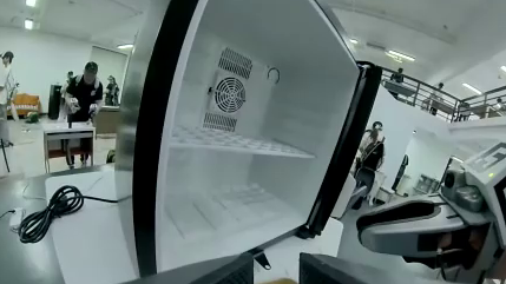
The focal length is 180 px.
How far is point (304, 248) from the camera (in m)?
0.433
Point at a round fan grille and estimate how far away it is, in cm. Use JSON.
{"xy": [230, 91], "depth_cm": 37.3}
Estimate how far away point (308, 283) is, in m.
0.087
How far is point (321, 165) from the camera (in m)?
0.439
